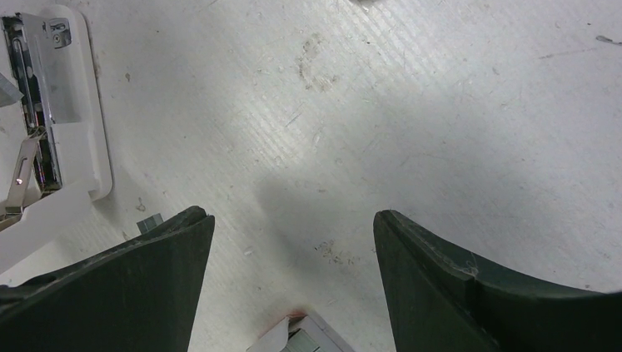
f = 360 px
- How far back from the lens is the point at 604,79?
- 13.6 cm.
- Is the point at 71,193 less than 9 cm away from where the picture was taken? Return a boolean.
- False
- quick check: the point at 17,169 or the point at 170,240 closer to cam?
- The point at 170,240.
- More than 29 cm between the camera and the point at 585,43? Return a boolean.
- False
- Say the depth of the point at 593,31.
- 13.5 cm.
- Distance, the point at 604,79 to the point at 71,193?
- 23.9 cm.
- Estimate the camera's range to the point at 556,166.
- 14.5 cm.
